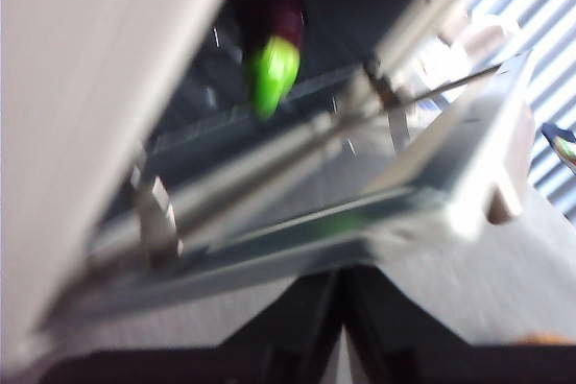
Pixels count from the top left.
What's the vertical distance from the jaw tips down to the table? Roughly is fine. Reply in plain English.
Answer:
I'd estimate 14 cm.
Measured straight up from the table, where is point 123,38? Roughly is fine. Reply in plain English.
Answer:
Its height is 17 cm.
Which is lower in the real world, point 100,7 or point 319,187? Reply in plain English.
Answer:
It's point 319,187.
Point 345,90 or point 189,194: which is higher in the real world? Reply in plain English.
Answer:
It's point 345,90.
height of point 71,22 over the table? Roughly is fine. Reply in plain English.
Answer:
It's 16 cm up.
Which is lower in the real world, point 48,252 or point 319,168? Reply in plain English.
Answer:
It's point 319,168.
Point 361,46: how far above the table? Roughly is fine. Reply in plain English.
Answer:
Its height is 10 cm.
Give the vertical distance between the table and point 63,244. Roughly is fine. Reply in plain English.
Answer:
It's 10 cm up.
